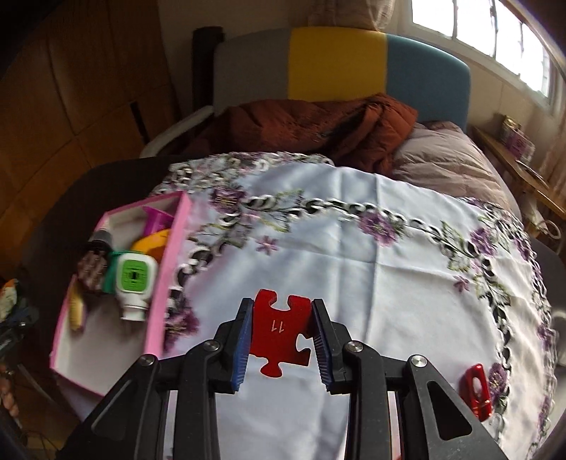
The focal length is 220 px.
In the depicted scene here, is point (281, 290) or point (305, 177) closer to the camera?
point (281, 290)

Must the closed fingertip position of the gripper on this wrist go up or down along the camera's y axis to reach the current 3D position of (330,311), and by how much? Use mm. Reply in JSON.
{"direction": "down", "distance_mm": 29}

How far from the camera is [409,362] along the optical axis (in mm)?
65

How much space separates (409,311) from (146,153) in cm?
84.4

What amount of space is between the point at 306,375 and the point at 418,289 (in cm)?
16.1

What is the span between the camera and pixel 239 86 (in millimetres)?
745

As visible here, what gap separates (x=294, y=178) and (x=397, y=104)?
1.599 feet

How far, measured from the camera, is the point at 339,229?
27.9 centimetres

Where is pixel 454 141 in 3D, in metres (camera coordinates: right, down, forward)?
(0.498, -0.306, 0.423)

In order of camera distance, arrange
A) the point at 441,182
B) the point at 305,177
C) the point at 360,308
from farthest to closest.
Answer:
1. the point at 441,182
2. the point at 305,177
3. the point at 360,308

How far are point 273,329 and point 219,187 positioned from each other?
300 mm

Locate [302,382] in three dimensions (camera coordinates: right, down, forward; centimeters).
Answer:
(1.9, 12.2, 16.9)

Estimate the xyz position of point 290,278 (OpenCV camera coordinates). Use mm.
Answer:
(10, 34, 238)

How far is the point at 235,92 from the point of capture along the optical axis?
2.526 feet

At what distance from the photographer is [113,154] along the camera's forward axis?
816 mm

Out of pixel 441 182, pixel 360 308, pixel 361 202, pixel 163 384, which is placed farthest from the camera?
pixel 441 182

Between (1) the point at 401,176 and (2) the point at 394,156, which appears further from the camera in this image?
(2) the point at 394,156

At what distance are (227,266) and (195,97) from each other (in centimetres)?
110.6

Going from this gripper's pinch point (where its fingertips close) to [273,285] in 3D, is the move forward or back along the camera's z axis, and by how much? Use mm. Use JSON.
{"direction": "forward", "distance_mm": 103}

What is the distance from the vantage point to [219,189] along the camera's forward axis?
34.6cm

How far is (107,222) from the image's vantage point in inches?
12.17

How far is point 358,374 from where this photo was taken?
6.3 centimetres

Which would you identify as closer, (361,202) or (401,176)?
(361,202)

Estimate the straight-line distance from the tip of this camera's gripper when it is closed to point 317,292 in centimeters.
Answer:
10.4

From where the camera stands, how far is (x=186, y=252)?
269 millimetres

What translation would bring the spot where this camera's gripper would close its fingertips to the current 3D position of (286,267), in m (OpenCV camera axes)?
(0.004, -0.014, 0.117)

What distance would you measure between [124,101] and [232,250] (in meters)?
1.22
